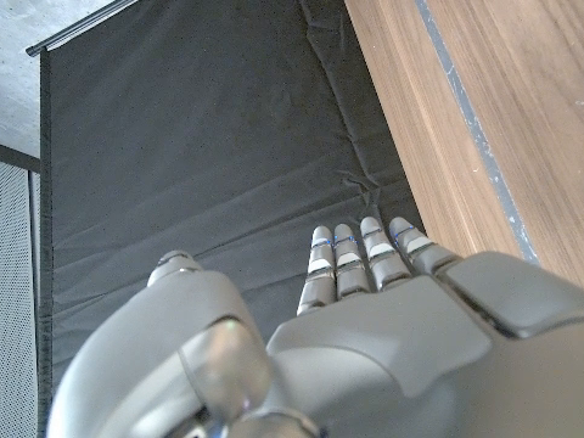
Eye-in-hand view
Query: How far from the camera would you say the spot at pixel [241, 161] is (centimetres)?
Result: About 62.1 centimetres from the camera.
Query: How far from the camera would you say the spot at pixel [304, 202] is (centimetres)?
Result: That's 55.9 centimetres.
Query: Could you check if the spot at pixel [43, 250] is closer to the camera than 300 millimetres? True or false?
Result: False
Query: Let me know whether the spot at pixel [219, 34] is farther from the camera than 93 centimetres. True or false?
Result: False
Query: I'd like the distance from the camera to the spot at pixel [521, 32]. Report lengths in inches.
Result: It's 6.9 inches away.
